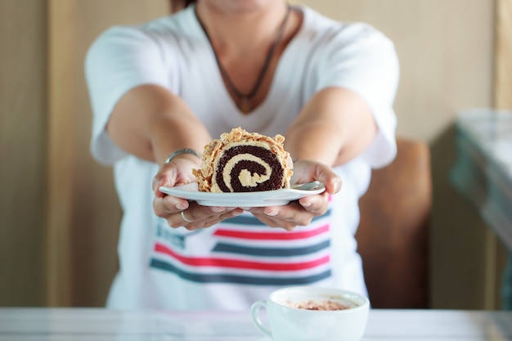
| closer: the white t-shirt or the silver bracelet | The silver bracelet |
| object width the white t-shirt | 0.481 metres |
| the chocolate cake length | 0.105 metres |
| the white plate tip-to-tip length | 0.160 metres |
| depth at the white plate | 0.949 metres |
